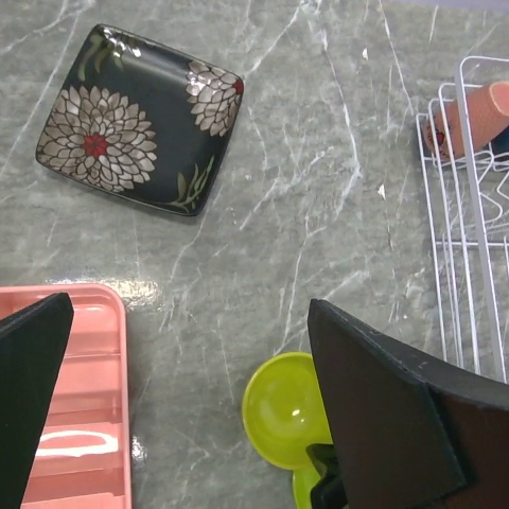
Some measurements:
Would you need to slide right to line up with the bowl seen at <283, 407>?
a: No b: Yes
b
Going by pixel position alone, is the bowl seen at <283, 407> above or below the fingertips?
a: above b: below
b
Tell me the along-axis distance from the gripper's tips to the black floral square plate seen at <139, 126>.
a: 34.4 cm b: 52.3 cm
a
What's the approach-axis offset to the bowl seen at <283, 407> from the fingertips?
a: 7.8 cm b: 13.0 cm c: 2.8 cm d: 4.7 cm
a
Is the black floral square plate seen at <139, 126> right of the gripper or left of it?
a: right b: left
b
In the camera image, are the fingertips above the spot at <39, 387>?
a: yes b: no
a
